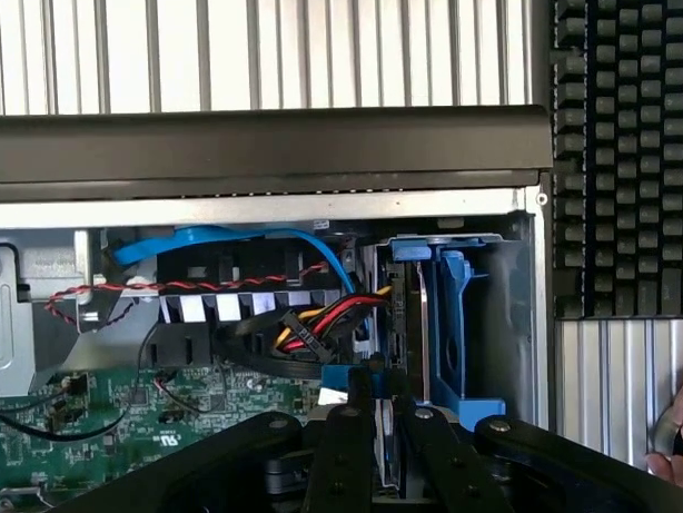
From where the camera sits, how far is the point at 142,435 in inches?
13.05

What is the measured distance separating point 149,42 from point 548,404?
0.375 metres

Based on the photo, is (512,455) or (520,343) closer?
(512,455)

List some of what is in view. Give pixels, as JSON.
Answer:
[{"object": "disk", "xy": [384, 450]}]

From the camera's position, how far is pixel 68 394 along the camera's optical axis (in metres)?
0.321

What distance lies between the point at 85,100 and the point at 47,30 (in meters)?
0.062

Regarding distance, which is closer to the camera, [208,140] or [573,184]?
[208,140]

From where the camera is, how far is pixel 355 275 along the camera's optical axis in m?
0.256

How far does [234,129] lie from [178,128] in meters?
0.023

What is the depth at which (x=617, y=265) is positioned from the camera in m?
0.330

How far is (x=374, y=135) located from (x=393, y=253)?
5.2 cm

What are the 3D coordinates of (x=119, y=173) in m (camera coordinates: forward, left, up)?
(0.178, 0.091, 0.034)

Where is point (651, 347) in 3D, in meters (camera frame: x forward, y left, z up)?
(0.370, -0.266, -0.078)

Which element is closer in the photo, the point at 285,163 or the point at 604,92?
the point at 285,163

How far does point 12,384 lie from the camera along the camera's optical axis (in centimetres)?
24.6

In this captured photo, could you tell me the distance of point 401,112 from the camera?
0.611 feet

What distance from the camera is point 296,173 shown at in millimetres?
180

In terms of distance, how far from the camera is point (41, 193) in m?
0.178
